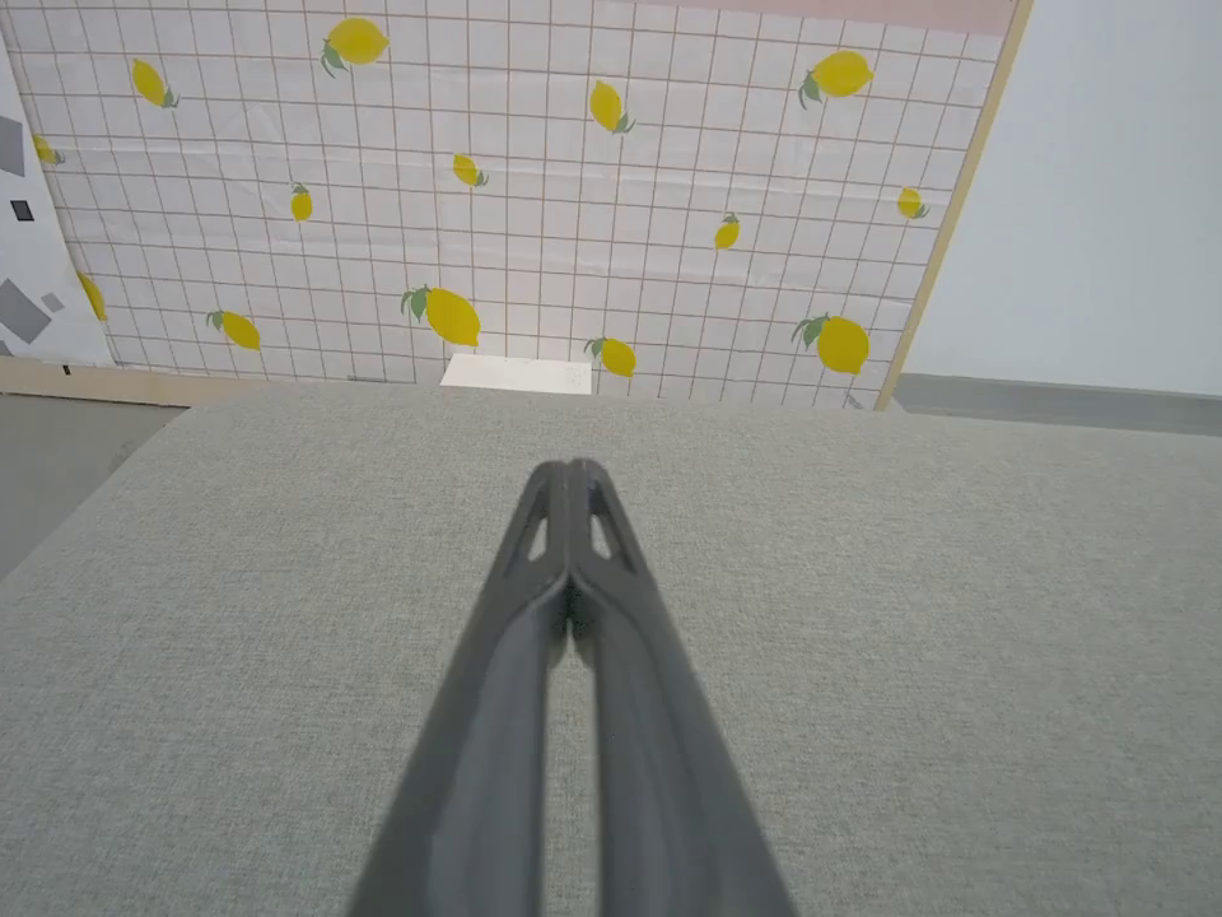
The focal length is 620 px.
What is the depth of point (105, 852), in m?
0.190
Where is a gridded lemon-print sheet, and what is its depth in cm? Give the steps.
Location: (383, 186)
Edge pixels: (57, 203), (947, 203)
Apparent size = 947 - 57 = 890 px
Real size ≈ 122.5 cm
Depth = focal length · real size / apparent size = 620 · 122.5 / 890 = 85.3 cm
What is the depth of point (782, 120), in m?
0.762
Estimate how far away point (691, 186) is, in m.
0.810
